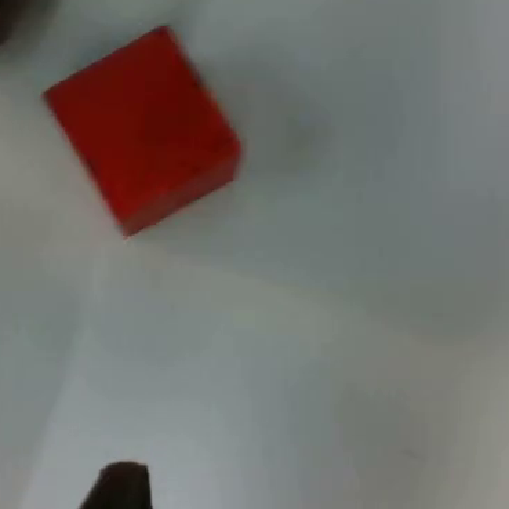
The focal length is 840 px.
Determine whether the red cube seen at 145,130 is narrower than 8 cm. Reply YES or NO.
YES
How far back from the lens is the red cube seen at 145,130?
27.6 cm
